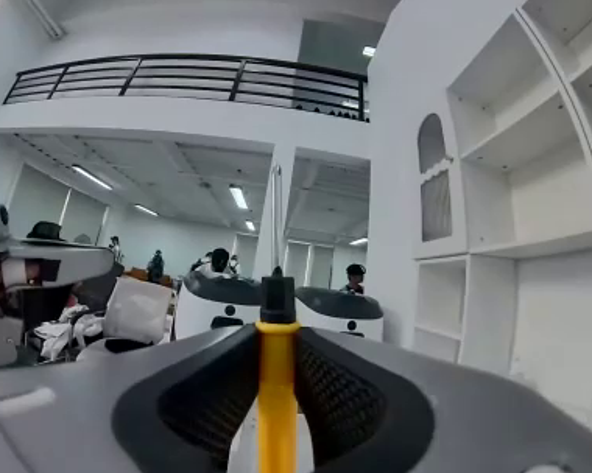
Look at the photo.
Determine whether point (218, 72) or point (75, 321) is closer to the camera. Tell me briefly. It looks like point (75, 321) is nearer.
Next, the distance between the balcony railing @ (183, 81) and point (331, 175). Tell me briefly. The distance is about 7.3 feet.
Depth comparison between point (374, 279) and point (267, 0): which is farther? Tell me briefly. It would be point (267, 0).
